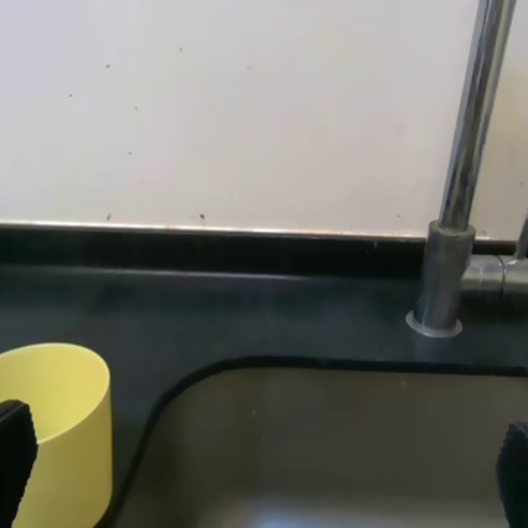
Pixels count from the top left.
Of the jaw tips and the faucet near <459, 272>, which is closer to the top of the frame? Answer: The faucet near <459, 272> is closer to the top edge than the jaw tips.
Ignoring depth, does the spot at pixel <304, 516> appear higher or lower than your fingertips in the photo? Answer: The spot at pixel <304, 516> is lower in the photo.
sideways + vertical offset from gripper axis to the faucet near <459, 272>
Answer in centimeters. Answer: The sideways and vertical offset from the gripper's axis to the faucet near <459, 272> is 15.2 cm to the right and 11.1 cm down.
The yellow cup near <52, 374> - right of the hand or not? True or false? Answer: false
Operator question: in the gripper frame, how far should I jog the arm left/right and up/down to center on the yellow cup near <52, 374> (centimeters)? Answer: Move 12.1 cm to the left and 10.1 cm down.
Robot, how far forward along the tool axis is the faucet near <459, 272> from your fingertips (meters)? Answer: 0.276 m or so.
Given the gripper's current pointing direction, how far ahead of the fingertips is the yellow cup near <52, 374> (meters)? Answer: About 0.134 m, forward only.
